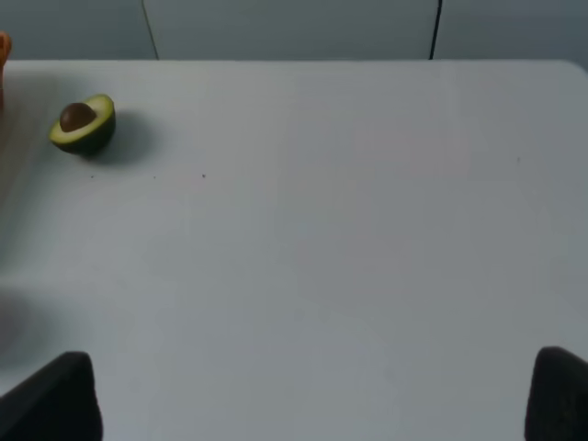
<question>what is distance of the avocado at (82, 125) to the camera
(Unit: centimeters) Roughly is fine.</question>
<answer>Approx. 55 centimetres</answer>
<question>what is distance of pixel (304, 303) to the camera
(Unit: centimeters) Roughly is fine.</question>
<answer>Approx. 46 centimetres</answer>
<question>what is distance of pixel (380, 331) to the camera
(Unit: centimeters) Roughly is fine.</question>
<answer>Approx. 45 centimetres</answer>
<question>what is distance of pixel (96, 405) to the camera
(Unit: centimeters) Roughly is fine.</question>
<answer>Approx. 12 centimetres</answer>
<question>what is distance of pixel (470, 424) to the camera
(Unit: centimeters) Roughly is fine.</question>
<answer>Approx. 40 centimetres</answer>
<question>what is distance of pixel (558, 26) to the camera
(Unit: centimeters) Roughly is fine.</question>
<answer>Approx. 70 centimetres</answer>
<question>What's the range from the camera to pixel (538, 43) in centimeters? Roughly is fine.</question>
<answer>Approx. 72 centimetres</answer>
